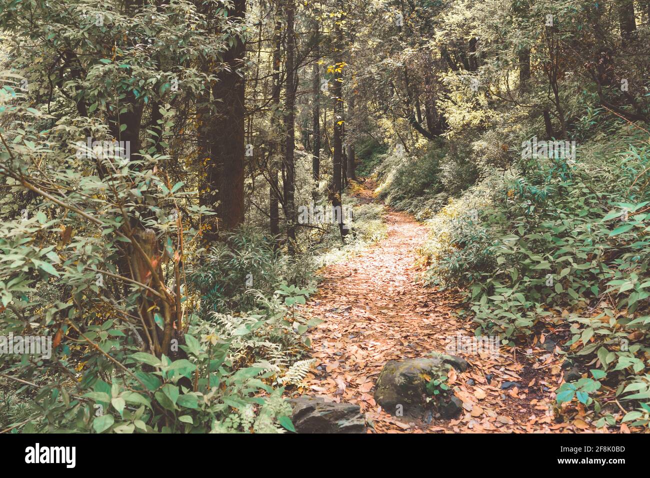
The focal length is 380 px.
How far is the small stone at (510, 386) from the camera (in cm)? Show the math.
Edge pixels: (500, 386), (519, 385)
Real size ≈ 21.7 cm
Size in the image = sqrt((519 - 500)^2 + (386 - 385)^2) = 19 px
Depth = focal length * real size / size in the image = 380 * 21.7 / 19 = 434.0 cm
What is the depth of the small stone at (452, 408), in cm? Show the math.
Edge pixels: (450, 396), (450, 419)
Real size ≈ 24.2 cm
Size in the image = 419 - 396 = 23 px
Depth = focal length * real size / size in the image = 380 * 24.2 / 23 = 399.8 cm
